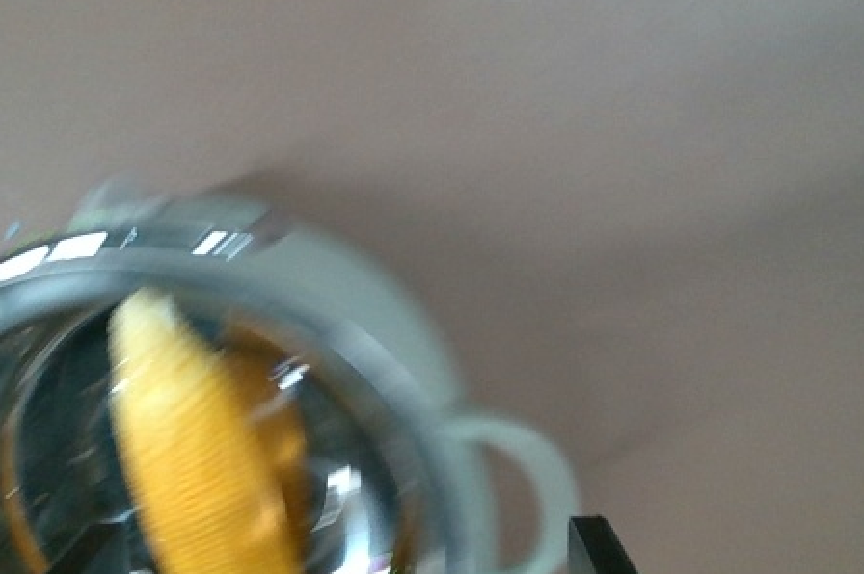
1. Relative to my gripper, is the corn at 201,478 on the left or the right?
left
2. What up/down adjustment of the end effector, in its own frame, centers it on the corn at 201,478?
0.033m down
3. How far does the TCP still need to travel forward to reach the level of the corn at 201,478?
~0.107m
